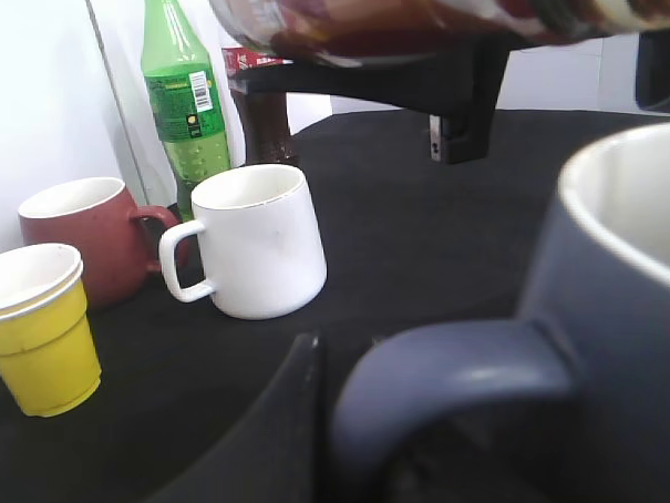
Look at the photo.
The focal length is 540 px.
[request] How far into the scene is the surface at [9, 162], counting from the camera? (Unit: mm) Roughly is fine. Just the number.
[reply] 452
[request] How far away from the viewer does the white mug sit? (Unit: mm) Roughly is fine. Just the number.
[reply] 362
